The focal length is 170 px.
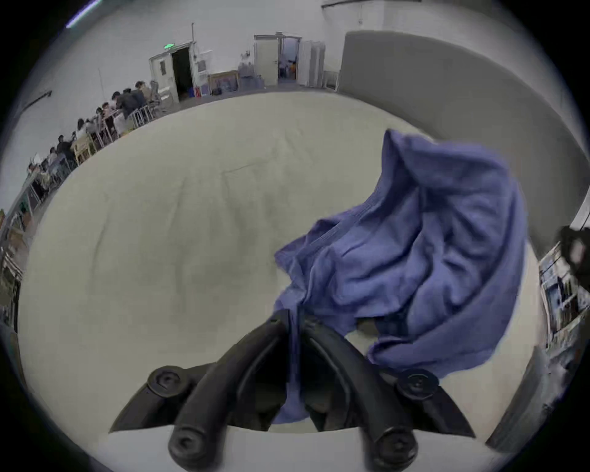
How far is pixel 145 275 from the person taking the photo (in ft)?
0.468

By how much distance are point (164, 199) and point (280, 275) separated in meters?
0.210

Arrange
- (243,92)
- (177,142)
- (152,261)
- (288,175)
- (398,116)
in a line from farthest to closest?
(243,92) → (398,116) → (177,142) → (288,175) → (152,261)

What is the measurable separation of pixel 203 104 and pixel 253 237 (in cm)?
96.3

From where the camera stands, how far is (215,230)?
18.4 cm

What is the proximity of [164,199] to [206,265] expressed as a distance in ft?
0.484

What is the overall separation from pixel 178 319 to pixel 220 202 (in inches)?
5.83

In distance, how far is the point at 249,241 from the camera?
7.00 inches

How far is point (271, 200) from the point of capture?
215mm

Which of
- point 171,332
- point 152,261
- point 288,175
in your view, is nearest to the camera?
point 171,332

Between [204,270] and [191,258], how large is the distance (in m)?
0.023

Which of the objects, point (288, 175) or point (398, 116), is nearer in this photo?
point (288, 175)

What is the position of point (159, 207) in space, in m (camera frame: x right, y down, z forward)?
(-0.198, -0.042, 0.202)

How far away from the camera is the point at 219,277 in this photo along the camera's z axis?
153 mm

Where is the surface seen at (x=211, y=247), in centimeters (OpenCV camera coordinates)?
(-8.7, 1.1, 17.0)

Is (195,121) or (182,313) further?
(195,121)

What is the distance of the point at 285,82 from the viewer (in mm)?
5330

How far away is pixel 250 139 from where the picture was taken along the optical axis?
32.7 cm

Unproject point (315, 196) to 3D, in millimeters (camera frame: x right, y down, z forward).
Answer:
(26, -52, 223)

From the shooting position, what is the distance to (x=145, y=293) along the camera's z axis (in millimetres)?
132

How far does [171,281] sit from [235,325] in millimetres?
81

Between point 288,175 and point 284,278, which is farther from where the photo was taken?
point 288,175

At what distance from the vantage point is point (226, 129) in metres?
0.373
